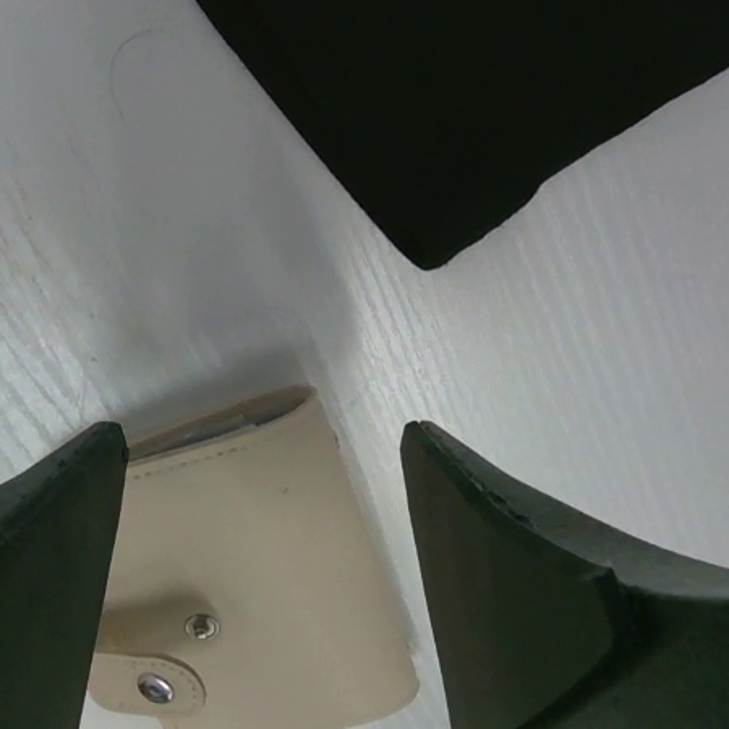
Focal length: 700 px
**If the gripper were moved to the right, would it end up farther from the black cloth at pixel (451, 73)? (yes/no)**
no

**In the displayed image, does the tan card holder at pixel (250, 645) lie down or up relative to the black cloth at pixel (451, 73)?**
down

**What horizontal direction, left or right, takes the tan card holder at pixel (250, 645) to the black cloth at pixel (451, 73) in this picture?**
right

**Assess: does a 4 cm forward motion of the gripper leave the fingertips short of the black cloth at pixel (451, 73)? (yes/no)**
yes

